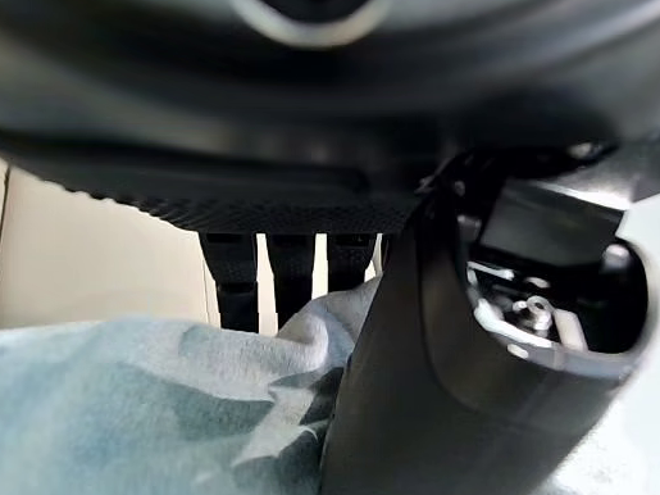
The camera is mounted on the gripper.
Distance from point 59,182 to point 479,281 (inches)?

2.7in

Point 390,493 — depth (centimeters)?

7.4cm

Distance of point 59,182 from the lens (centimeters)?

6.5cm

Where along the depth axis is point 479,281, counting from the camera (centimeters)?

6.0cm

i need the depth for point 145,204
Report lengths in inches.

2.9in

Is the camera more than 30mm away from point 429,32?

yes

